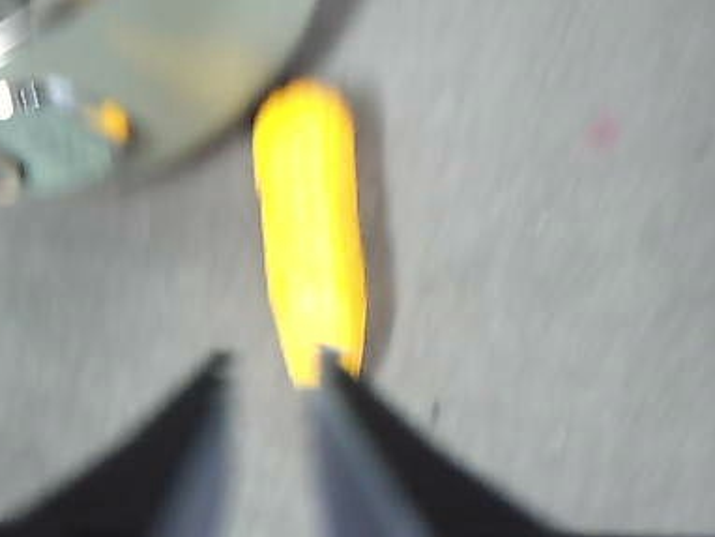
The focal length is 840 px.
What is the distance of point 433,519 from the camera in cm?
8.5

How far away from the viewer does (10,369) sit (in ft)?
1.35

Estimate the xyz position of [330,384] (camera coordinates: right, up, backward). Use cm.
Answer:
(-0.4, -1.6, -12.1)

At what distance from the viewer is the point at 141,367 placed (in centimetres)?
39.2

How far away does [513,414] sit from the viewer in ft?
1.11

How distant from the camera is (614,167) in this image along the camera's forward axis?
13.70 inches

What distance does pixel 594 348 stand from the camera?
33.4 cm

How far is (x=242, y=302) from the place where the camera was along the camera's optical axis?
1.263ft

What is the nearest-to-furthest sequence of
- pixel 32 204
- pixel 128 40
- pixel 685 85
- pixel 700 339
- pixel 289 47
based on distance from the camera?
1. pixel 128 40
2. pixel 700 339
3. pixel 685 85
4. pixel 289 47
5. pixel 32 204

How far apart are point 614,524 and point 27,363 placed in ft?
0.90

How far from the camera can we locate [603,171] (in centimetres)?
34.9

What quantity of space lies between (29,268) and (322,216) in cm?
17.6

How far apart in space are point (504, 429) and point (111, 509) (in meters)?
0.27

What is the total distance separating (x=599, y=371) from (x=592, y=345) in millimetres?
10

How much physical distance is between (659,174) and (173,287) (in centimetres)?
21.8

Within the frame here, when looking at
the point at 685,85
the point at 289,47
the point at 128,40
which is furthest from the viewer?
the point at 289,47

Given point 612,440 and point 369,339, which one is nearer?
point 612,440

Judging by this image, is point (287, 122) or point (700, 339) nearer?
point (700, 339)

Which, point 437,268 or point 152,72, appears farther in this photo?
point 437,268

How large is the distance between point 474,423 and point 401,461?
252 millimetres

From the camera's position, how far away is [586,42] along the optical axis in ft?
1.19

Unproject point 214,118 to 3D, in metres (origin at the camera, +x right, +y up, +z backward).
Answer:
(-0.063, 0.066, -0.365)

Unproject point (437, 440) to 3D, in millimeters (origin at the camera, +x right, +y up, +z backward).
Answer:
(31, -68, -345)
